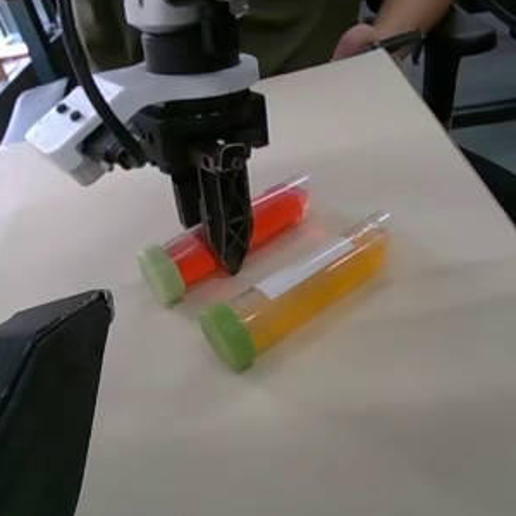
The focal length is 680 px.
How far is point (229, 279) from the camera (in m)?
0.417
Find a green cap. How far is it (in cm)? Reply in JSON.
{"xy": [224, 329], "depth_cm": 33.8}
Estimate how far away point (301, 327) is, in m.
0.370
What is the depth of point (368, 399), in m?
0.319
